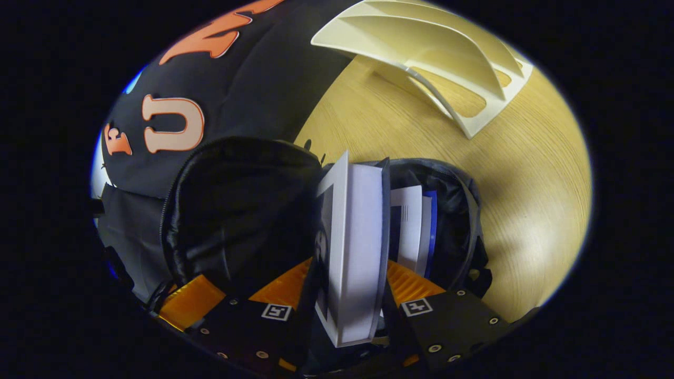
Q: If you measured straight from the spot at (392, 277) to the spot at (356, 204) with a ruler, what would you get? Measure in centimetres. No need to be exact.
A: 6 cm
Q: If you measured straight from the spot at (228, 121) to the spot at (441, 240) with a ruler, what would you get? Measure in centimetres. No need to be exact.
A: 64 cm
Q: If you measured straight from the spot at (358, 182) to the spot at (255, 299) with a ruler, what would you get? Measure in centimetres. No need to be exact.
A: 9 cm
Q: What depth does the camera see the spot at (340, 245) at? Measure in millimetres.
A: 87 mm
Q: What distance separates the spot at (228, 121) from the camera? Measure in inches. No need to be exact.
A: 17 in
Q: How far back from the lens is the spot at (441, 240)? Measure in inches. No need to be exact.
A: 6 in
